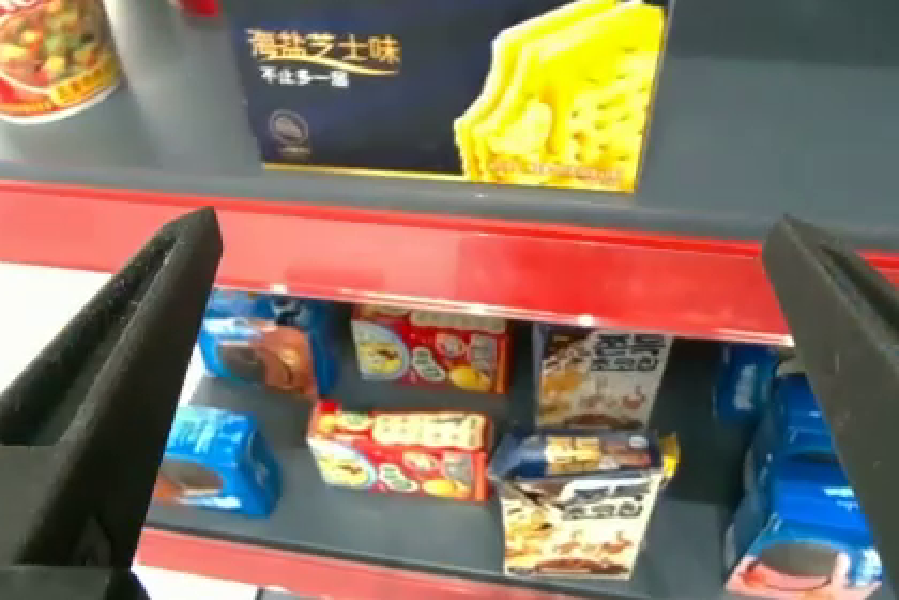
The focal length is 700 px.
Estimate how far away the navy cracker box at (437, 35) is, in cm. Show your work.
Real span ≈ 15.3 cm
Edges: (229, 30), (664, 41)
Span in the image = sqrt((664 - 229)^2 + (41 - 30)^2) = 435 px
Distance from the camera = focal length * real span / span in the image = 700 * 15.3 / 435 = 24.6 cm
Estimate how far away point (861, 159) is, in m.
0.263
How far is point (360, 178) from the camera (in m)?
0.288
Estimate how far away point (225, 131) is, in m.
0.315
